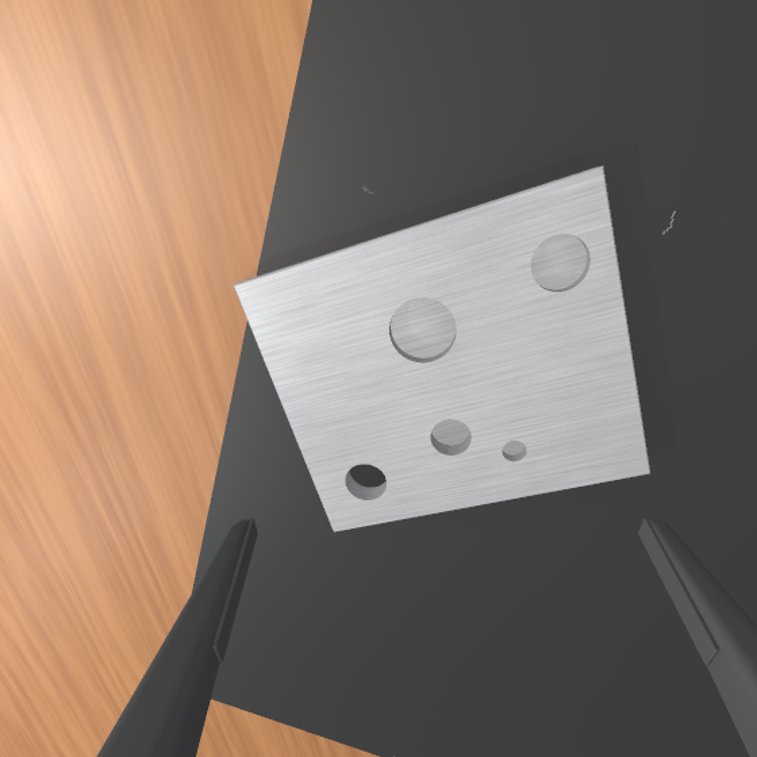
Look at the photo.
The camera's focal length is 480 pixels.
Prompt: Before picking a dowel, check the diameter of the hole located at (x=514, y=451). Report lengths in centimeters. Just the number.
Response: 0.9

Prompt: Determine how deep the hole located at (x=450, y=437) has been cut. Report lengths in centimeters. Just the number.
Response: 0.8

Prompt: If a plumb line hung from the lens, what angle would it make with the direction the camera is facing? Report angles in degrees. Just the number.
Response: 22

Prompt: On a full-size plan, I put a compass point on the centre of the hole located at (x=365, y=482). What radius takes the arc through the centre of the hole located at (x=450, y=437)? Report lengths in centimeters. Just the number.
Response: 3.8

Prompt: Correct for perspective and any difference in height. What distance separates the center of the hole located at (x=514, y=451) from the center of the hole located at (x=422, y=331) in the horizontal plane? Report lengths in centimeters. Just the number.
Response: 5.5

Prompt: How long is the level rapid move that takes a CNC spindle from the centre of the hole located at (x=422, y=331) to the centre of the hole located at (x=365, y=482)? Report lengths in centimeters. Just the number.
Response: 6.4

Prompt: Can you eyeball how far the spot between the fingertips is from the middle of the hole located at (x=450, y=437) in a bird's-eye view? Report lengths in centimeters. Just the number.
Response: 2.2

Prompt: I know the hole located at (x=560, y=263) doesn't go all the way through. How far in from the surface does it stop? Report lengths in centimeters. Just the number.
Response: 0.4

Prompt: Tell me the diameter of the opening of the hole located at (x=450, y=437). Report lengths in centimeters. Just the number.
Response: 1.5

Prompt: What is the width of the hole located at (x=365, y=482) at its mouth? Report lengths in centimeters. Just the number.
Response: 1.6

